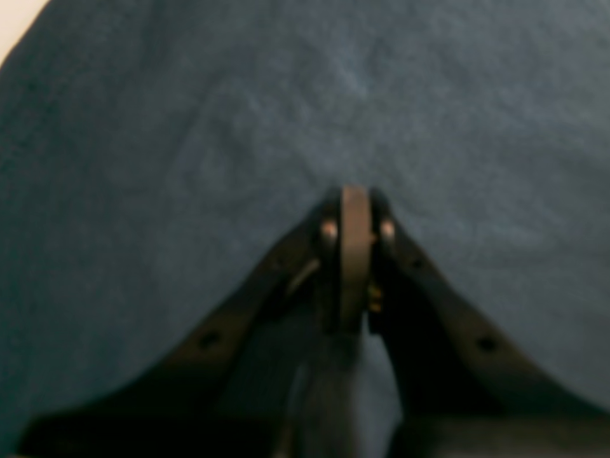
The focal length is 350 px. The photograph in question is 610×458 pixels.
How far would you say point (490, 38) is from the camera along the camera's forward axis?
0.184m

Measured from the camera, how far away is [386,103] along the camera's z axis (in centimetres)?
17.4

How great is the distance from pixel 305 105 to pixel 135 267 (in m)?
0.105

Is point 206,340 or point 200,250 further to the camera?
point 200,250

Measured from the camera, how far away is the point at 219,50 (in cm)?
17.5

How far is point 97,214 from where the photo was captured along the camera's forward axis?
6.15 inches

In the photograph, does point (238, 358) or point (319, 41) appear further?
point (319, 41)

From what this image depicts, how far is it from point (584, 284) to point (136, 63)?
23.8cm

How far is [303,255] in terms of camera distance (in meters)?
0.088

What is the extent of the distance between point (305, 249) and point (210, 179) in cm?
8.5

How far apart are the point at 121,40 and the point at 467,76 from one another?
0.176m

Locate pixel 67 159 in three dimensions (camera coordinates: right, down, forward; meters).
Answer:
(-0.102, -0.030, 0.163)

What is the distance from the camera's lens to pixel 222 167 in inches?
6.32

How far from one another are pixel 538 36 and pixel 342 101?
12.6cm

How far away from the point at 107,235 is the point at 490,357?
15.1 centimetres

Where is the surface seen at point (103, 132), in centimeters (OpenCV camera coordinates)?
(-8.9, -4.3, 16.6)

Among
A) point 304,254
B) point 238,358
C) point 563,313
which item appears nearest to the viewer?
point 238,358

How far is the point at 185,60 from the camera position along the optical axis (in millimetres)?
174

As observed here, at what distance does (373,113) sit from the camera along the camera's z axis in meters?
0.171

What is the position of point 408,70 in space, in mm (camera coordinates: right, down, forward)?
(55, -85, 180)

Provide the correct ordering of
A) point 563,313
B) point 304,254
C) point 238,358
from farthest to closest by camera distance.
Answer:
point 563,313, point 304,254, point 238,358

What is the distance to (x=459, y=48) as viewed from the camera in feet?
0.599

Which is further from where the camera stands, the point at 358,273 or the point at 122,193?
the point at 122,193
